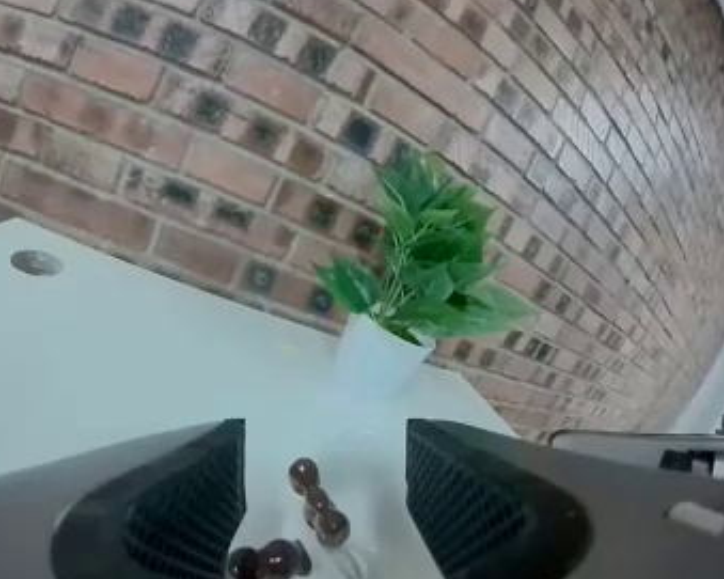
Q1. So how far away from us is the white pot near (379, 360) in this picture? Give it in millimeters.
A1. It's about 345 mm away.

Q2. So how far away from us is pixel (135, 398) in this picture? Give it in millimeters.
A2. It's about 208 mm away.

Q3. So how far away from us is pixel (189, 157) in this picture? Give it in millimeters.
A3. It's about 338 mm away.

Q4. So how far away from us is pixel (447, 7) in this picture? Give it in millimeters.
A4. It's about 365 mm away.

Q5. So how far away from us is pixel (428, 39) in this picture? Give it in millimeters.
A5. It's about 377 mm away.

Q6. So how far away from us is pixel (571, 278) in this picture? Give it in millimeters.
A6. It's about 672 mm away.

